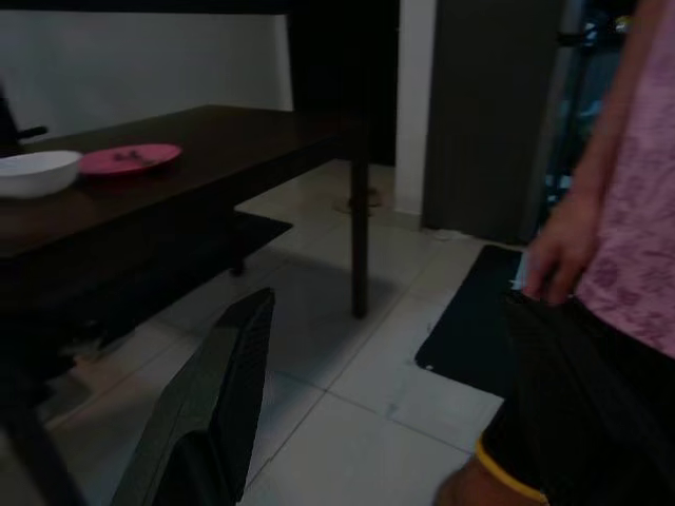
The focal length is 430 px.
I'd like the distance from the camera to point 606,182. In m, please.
0.441 m
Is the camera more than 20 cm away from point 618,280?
yes
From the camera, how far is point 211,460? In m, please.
0.068 m
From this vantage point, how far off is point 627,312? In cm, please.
40.4 cm
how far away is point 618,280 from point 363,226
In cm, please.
92.9 cm
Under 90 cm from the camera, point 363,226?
no
